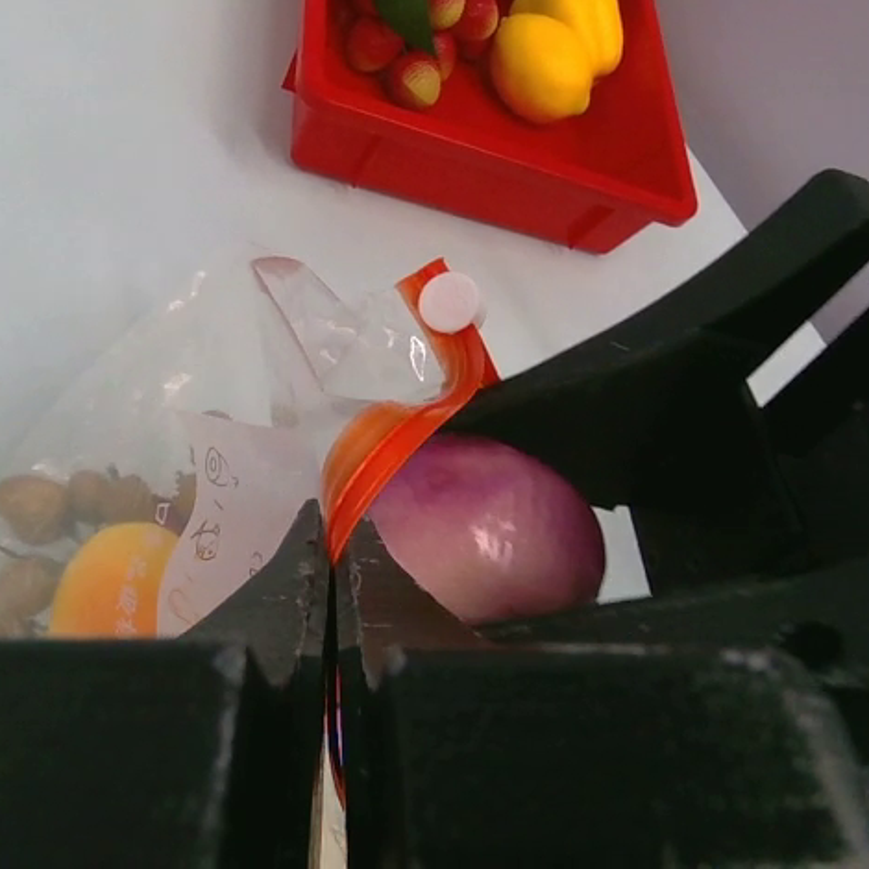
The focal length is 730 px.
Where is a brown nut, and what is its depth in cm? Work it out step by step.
Pixel: (28, 500)
Edges: (30, 476), (30, 542)
Size in pixels = 542 - 476 = 66 px
True size ≈ 3.1 cm
Distance from the camera = focal length * true size / size in pixels = 730 * 3.1 / 66 = 34.3 cm
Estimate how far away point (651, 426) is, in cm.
18.8
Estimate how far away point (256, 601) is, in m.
0.092
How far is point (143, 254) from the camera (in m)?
0.409
